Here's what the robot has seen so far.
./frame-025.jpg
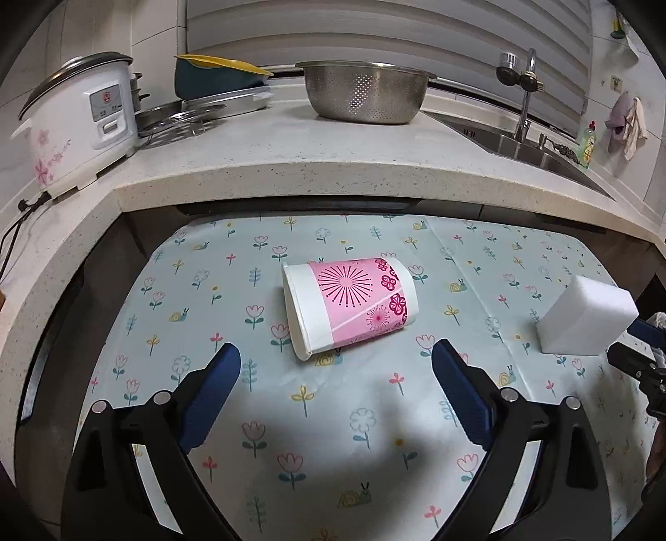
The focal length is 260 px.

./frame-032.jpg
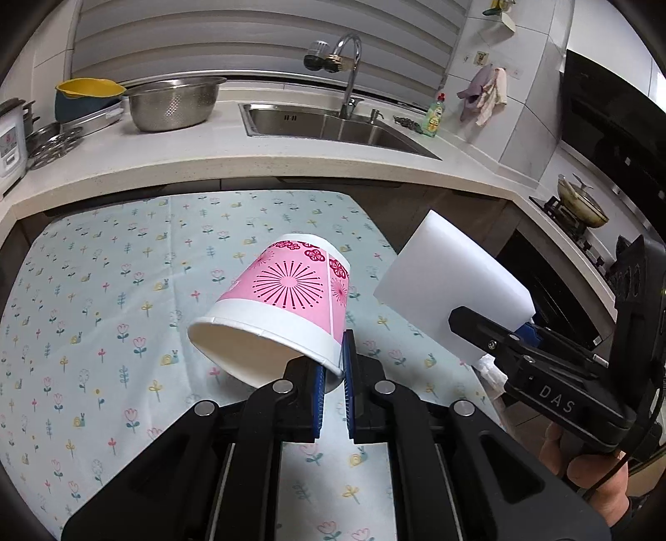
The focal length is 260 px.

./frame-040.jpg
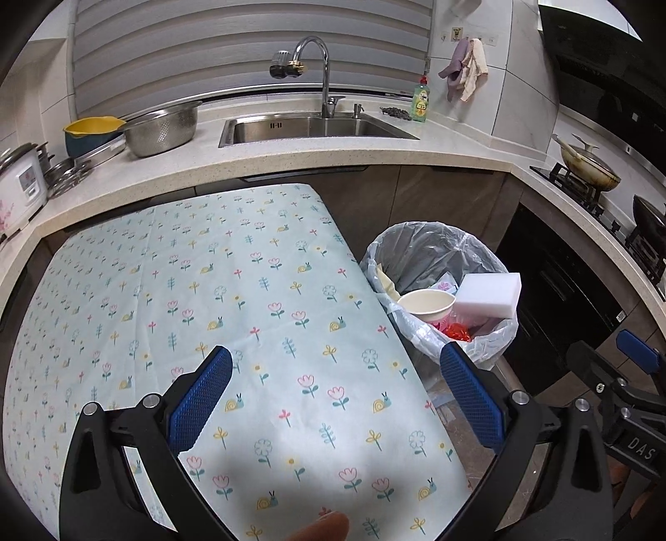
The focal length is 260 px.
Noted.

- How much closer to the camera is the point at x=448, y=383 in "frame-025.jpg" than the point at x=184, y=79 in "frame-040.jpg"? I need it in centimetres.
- 57.5 centimetres
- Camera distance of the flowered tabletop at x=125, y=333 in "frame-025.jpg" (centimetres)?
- 17.4 centimetres
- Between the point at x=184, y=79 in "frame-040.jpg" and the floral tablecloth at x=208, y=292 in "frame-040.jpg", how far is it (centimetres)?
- 96.9 centimetres
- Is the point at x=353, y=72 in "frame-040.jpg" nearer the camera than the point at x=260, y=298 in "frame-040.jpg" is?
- No
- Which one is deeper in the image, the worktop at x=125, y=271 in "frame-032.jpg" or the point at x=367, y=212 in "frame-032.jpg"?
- The point at x=367, y=212 in "frame-032.jpg"
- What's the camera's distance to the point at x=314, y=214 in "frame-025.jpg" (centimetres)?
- 29.5 centimetres
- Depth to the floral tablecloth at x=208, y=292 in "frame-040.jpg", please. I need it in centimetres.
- 29.6 centimetres
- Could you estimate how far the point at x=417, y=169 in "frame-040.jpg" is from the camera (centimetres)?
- 63.6 centimetres
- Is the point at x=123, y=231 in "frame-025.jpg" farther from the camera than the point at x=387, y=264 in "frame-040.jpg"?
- No
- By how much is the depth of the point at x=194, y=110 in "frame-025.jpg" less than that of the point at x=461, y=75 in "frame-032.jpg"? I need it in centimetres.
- 43.2 centimetres
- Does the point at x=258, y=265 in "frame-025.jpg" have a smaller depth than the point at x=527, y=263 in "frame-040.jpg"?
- Yes
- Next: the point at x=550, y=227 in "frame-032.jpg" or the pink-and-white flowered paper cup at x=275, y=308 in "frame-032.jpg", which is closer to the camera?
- The pink-and-white flowered paper cup at x=275, y=308 in "frame-032.jpg"
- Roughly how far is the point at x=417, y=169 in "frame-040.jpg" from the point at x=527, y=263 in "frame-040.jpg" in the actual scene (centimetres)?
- 58.2 centimetres
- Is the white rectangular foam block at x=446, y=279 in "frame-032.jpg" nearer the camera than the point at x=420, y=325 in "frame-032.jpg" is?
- Yes
